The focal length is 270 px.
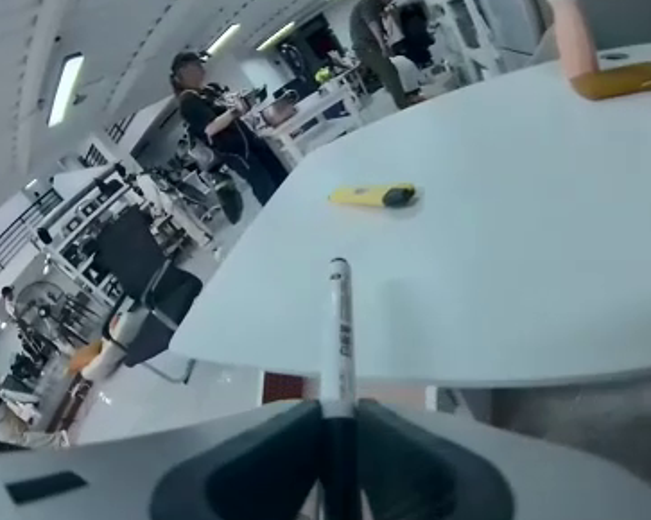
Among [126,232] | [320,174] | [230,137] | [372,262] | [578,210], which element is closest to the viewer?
[578,210]

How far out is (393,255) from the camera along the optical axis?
0.783 feet

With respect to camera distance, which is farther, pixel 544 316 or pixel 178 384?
pixel 178 384

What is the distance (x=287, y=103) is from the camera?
165.8 cm

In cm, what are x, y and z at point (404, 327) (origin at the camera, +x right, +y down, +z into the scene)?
(5.5, 4.7, 18.1)

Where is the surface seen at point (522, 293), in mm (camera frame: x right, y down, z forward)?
(123, 20, 144)

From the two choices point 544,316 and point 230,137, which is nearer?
point 544,316

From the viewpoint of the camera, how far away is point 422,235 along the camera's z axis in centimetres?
23.5

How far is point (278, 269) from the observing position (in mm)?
342

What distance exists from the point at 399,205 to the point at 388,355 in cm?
17.8

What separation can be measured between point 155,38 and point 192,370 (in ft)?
14.25

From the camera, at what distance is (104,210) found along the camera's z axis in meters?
3.42

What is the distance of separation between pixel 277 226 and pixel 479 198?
0.32m

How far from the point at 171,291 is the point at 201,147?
93.6cm

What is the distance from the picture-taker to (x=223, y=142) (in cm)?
164.8

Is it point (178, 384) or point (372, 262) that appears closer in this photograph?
point (372, 262)

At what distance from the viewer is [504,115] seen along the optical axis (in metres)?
0.31

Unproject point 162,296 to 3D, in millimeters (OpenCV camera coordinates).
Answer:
(-1002, 221, 1532)

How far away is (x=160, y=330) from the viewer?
4.136 ft

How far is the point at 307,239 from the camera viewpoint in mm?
354

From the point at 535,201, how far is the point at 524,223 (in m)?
0.03

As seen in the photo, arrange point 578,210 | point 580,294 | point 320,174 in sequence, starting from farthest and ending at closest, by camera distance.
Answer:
point 320,174 > point 578,210 > point 580,294

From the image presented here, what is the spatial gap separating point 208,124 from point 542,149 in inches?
69.86
